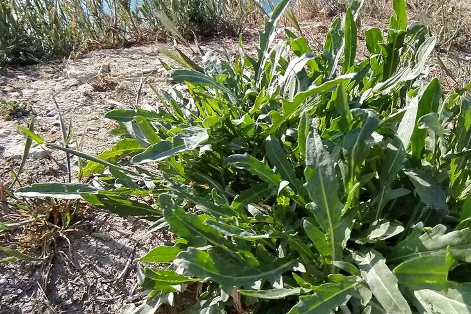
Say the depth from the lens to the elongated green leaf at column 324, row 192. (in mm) I'd estimate 395 millimeters.
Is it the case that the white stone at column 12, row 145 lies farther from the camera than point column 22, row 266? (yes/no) Yes.
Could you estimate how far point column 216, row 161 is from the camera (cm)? Depth: 50.6 centimeters.
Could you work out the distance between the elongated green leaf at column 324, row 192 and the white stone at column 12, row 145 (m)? roughly 0.418 meters
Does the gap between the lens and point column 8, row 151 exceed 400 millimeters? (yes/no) Yes.
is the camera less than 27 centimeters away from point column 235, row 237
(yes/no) No.
